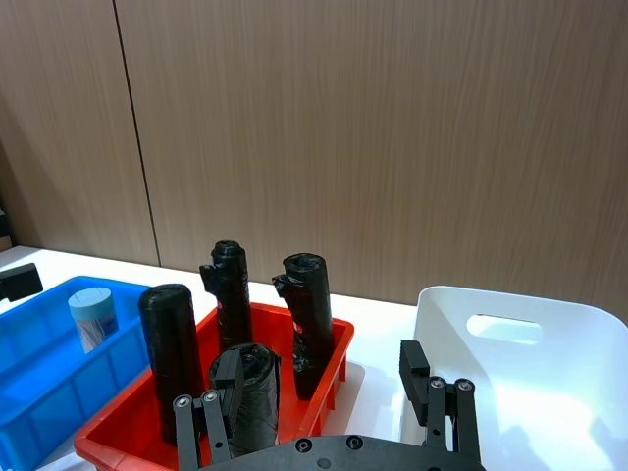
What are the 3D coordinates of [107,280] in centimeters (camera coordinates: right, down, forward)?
(-29.7, 6.4, 55.8)

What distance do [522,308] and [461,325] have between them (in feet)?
0.22

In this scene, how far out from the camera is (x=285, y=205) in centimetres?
63.3

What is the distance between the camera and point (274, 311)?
484 mm

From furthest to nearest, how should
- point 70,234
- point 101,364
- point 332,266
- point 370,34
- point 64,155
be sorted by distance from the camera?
point 70,234, point 64,155, point 332,266, point 370,34, point 101,364

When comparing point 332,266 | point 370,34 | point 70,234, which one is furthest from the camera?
point 70,234

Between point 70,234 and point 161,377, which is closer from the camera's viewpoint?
point 161,377

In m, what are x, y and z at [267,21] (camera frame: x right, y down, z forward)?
(-0.063, -0.302, 0.540)

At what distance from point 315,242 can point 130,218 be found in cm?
37.2

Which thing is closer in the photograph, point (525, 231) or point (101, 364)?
point (101, 364)

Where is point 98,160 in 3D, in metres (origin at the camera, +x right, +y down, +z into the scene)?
(-0.397, -0.141, 0.713)

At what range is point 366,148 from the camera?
0.56 meters

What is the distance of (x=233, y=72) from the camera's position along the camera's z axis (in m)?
0.58

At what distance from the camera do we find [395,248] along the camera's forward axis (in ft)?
1.97

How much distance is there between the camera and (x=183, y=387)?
355 mm

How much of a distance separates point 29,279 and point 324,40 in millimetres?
458

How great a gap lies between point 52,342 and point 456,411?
0.58 metres

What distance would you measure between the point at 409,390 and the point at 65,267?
81.0 cm

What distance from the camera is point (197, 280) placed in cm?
71.4

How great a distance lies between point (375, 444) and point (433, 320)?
1.192ft

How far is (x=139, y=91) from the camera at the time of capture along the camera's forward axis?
0.64 metres

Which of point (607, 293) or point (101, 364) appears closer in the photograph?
point (101, 364)

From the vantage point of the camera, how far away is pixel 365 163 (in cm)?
56.9
